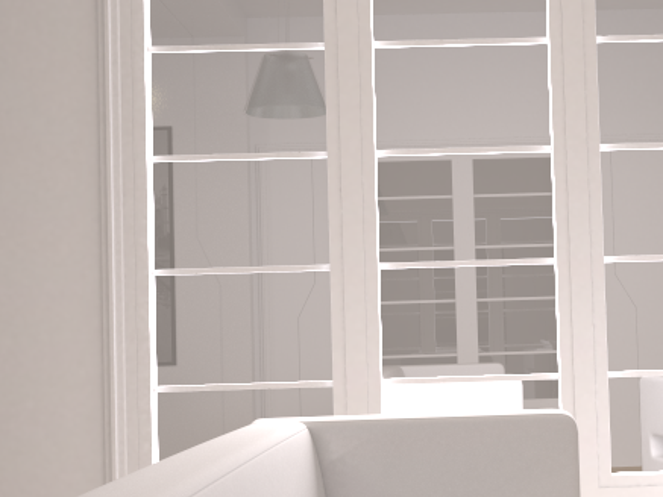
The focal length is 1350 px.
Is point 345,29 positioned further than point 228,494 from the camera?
Yes

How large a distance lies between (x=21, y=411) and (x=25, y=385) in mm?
90

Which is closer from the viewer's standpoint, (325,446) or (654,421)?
(325,446)

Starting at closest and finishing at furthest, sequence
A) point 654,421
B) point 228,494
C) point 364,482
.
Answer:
point 228,494 < point 364,482 < point 654,421

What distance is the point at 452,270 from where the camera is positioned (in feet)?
15.7

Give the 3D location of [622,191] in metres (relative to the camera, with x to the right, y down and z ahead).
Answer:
(1.04, -0.20, 4.74)

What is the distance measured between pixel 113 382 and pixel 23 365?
12.9 inches

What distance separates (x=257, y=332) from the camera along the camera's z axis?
4828mm

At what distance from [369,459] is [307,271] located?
1652 mm

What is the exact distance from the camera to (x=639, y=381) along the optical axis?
4.69 metres

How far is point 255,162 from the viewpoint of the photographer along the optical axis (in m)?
4.87

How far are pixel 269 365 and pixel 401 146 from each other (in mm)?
910

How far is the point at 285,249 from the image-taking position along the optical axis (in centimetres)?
484

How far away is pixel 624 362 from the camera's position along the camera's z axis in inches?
185

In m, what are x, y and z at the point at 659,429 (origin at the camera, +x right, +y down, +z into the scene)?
(1.16, 0.64, 4.67)

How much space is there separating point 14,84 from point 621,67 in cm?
215

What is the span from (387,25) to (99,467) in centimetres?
186

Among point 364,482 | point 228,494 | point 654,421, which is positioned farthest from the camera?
point 654,421

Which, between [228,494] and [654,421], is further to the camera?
[654,421]

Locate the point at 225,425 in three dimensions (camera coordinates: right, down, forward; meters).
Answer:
(-0.37, 0.62, 4.82)

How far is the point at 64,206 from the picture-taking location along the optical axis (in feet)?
16.0

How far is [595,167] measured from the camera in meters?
4.71

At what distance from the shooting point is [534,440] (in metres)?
3.21
